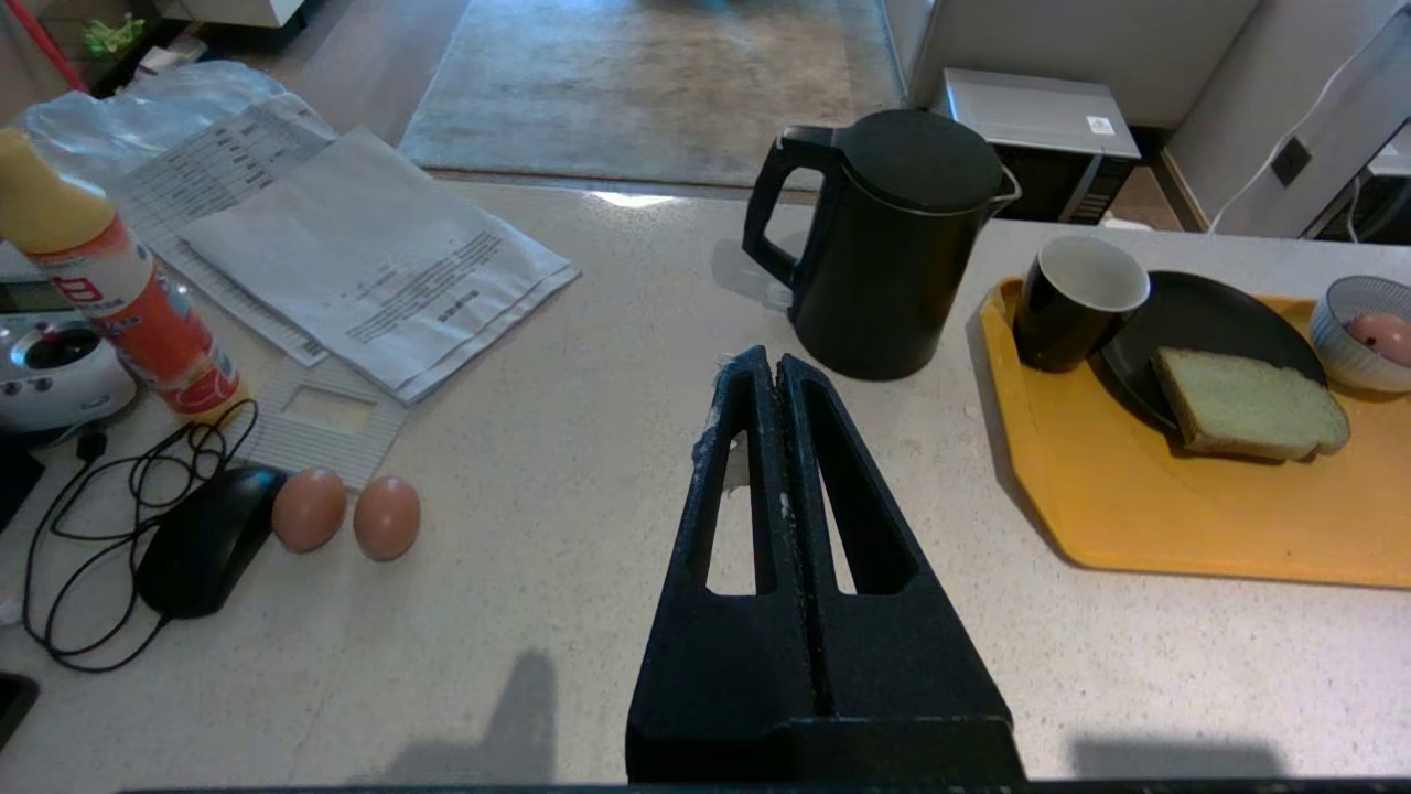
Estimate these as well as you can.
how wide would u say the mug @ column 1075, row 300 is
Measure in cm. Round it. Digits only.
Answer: 12
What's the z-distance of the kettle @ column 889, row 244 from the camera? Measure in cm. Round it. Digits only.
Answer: 52
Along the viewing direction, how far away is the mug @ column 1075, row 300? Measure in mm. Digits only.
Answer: 576
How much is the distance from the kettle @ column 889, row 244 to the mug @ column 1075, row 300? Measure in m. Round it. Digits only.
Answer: 0.18
